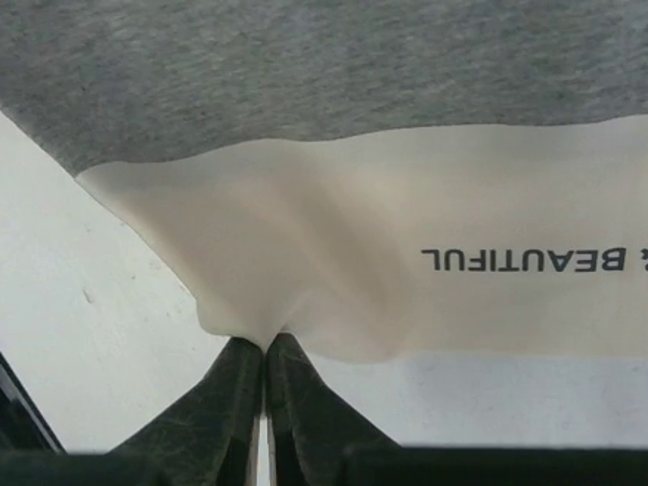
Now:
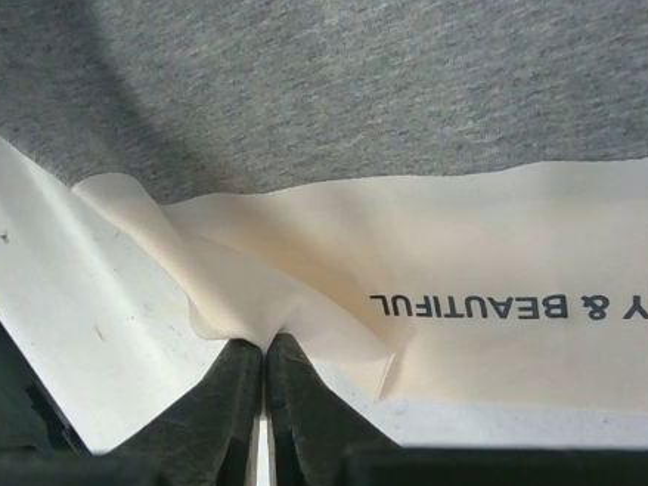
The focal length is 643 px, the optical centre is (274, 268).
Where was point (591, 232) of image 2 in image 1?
out of view
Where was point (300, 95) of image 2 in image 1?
[390, 34]
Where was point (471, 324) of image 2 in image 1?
[522, 277]
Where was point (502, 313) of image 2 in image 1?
[559, 266]
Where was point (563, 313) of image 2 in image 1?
[619, 266]
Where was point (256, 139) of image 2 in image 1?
[328, 81]
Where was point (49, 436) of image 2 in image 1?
out of view
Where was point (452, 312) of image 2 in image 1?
[507, 265]
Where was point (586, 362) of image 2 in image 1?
[633, 313]
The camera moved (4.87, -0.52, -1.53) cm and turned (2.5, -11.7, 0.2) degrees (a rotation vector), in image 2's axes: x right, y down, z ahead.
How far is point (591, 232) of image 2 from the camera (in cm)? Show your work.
Match in image 1: out of view, so can't triangulate
Depth ~ 14.1 cm
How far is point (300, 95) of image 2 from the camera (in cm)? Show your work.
Match in image 1: (390, 34)
Lens distortion: small
Without the rotation = (390, 34) rotated by (-2.5, 11.7, -0.2) degrees = (529, 52)
Shift in x = 529 - 300 = 229 px
Pixels from centre = 529 - 274 = 255 px
Depth = (focal length * move right - pixels from centre * move ahead) / shift = (643 * 4.87 - 255 * (-1.53)) / 229 = (3131.41 - (-390.15)) / 229 = 3521.56 / 229 = 15.4 cm
